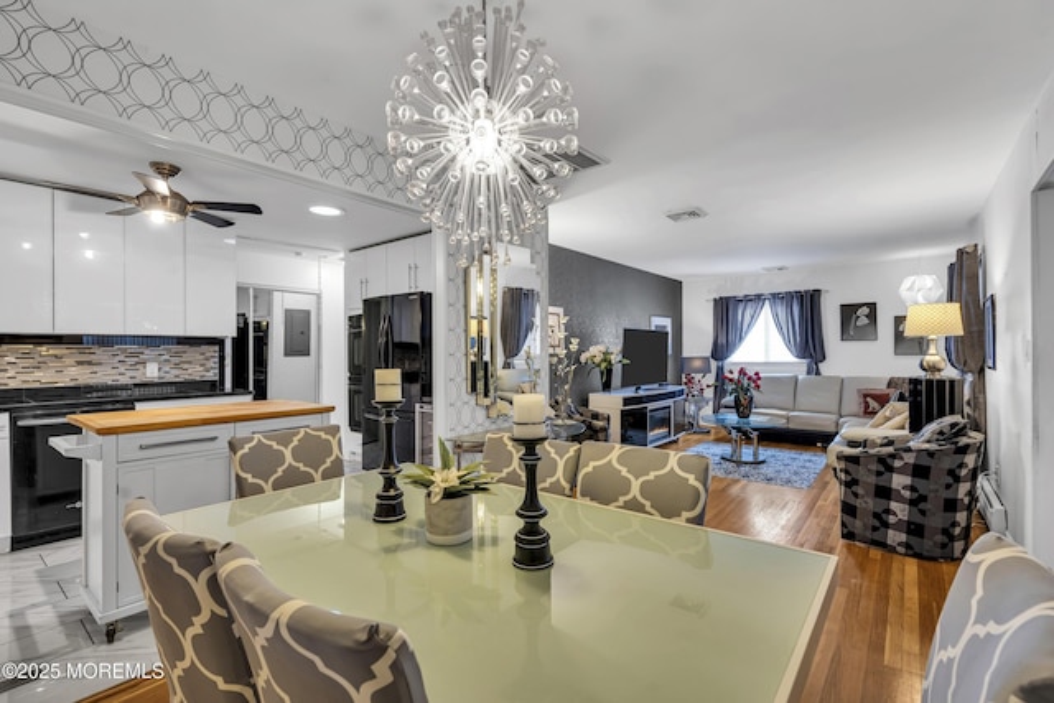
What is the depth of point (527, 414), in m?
1.187
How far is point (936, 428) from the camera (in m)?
3.133
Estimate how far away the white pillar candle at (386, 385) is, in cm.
157.4
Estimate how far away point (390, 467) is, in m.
1.573
